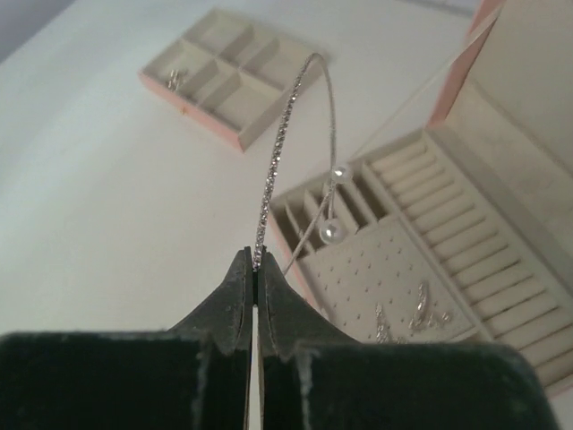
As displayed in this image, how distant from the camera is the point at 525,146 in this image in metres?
0.298

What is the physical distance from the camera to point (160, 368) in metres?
0.031

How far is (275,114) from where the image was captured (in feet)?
1.639

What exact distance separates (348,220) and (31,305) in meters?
0.387

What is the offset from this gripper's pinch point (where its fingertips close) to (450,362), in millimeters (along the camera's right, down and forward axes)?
(26, -5, -116)

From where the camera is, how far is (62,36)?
27.06 inches

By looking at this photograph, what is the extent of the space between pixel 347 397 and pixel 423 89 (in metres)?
0.519

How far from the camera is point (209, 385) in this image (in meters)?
0.034

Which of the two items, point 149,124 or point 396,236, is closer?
point 396,236

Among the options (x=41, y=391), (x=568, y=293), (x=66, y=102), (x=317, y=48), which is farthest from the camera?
(x=66, y=102)

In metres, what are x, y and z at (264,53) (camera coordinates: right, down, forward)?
(-0.032, -0.230, 0.547)

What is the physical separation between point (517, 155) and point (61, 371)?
0.344m

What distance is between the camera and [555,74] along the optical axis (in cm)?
26.0

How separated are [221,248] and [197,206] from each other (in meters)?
0.068

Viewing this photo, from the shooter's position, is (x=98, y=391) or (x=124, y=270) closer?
(x=98, y=391)

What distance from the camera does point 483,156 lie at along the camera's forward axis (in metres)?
0.341

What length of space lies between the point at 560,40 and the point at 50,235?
0.549m

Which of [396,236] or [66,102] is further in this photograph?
[66,102]

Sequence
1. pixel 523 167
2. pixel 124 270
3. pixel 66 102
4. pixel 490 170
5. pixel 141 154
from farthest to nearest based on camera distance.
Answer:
pixel 66 102 > pixel 141 154 > pixel 124 270 > pixel 490 170 > pixel 523 167

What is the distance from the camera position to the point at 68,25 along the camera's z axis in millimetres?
701

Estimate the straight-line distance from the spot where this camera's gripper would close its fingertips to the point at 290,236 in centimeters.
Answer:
19.8

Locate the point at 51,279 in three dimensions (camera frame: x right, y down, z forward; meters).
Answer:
(-0.289, 0.079, 0.452)

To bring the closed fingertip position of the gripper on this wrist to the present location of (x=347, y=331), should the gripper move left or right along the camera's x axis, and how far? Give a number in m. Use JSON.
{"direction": "right", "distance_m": 0.058}

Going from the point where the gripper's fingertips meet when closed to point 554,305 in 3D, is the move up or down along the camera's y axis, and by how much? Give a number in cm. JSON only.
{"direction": "down", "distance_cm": 4.9}

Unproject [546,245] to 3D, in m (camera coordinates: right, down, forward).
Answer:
(0.194, 0.023, 0.301)

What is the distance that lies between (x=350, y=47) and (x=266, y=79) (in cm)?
12.7

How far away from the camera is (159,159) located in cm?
51.0
